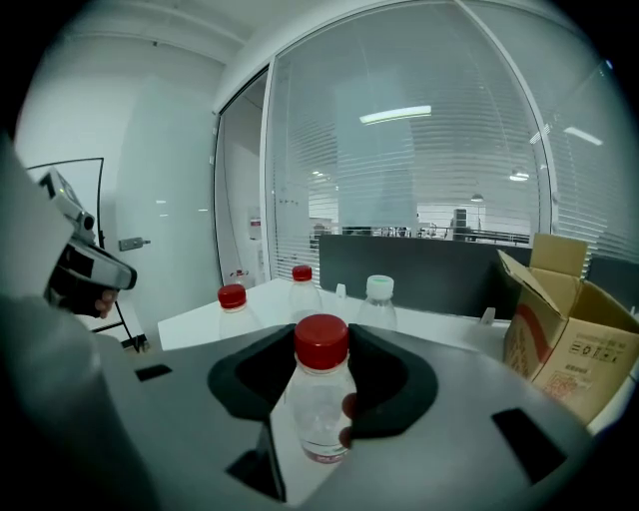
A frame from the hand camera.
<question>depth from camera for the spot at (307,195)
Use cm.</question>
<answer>Depth: 69.9 centimeters.</answer>
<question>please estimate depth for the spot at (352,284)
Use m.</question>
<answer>About 0.568 meters from the camera.</answer>
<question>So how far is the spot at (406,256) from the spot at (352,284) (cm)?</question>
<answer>Straight line: 22.5 centimeters.</answer>
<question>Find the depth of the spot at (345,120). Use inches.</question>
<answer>The camera is 20.5 inches from the spot at (345,120).</answer>
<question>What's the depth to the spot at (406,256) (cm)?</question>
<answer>Close to 44.8 centimeters.</answer>
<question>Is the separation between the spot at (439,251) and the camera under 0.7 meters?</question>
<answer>yes</answer>
